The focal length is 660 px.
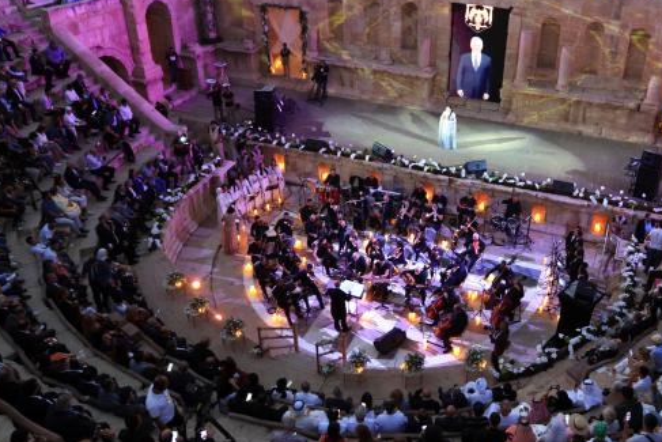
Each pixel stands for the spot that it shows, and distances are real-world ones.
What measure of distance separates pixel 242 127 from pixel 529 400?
1393 centimetres

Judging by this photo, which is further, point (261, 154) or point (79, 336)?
point (261, 154)

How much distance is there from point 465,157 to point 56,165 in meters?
11.7

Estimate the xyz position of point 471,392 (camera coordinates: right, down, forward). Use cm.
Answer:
(232, 278, 1065)

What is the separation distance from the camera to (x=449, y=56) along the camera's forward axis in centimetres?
2373

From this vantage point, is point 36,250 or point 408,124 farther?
point 408,124

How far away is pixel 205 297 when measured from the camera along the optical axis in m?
16.0

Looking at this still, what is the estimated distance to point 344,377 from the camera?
13374 mm

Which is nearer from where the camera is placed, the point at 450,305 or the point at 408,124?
the point at 450,305

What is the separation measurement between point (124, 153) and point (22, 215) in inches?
162

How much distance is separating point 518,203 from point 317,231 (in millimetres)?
5374

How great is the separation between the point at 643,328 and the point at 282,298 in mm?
7414

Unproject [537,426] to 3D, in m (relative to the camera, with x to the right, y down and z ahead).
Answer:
(2.86, 2.81, 8.87)

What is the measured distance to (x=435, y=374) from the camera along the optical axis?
13224mm

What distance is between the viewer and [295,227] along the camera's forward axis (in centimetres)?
1878

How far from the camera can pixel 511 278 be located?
14.8m

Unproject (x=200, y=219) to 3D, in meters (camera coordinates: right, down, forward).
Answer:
(-3.57, -0.08, 19.12)

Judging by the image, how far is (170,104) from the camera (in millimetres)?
25126

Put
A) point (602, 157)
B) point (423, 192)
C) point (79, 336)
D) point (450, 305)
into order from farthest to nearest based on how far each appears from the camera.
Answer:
1. point (602, 157)
2. point (423, 192)
3. point (450, 305)
4. point (79, 336)

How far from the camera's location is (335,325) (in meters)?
14.9

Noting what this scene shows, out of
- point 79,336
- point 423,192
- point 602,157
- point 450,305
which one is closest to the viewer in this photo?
point 79,336

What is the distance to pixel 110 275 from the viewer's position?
1394cm

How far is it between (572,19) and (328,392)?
15.4m
